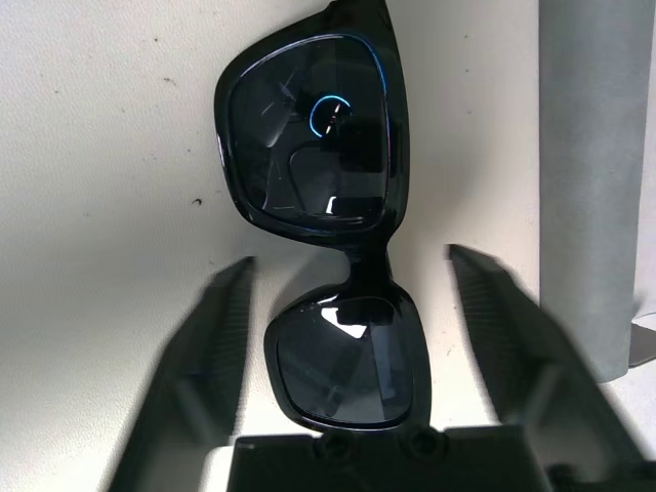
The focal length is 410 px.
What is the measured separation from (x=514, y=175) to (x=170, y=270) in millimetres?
135

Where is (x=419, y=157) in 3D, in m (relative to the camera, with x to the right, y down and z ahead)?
(0.035, -0.032, 0.145)

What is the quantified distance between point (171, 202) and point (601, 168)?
6.38 inches

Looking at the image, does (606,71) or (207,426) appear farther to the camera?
(606,71)

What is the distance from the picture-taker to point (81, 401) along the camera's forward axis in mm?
136

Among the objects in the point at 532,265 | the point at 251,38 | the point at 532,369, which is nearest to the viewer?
the point at 532,369

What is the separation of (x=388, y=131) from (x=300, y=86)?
0.03 m

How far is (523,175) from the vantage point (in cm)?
16.2

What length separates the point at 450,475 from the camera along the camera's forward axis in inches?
2.26

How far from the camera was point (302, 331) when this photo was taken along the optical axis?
0.464 feet

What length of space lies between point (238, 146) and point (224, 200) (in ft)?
0.06

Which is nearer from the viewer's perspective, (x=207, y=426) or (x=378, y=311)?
(x=207, y=426)

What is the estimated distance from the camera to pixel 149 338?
0.446 ft

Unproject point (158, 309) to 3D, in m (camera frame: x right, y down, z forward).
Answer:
(-0.055, 0.021, 0.133)

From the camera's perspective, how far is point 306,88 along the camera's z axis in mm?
121

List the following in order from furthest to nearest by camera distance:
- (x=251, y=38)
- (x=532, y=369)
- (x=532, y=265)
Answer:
(x=532, y=265) > (x=251, y=38) > (x=532, y=369)

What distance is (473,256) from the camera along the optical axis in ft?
0.39

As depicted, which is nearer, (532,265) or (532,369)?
(532,369)

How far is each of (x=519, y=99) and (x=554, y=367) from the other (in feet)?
0.36

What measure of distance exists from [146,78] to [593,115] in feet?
0.52

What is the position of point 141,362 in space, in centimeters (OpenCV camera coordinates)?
(-6.3, 4.0, 13.8)

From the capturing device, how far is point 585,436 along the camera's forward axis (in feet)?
0.24

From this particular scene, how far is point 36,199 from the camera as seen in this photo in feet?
0.38
